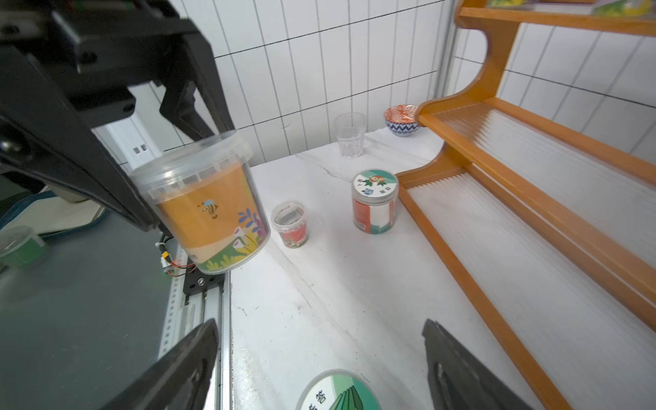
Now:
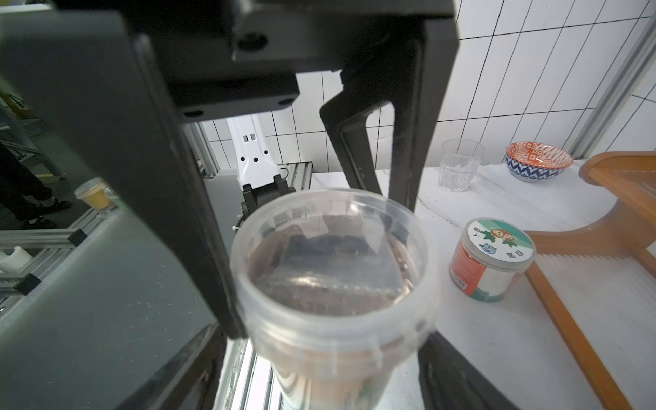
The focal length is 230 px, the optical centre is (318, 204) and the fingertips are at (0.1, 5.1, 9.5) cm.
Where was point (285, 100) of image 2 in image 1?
[128, 106]
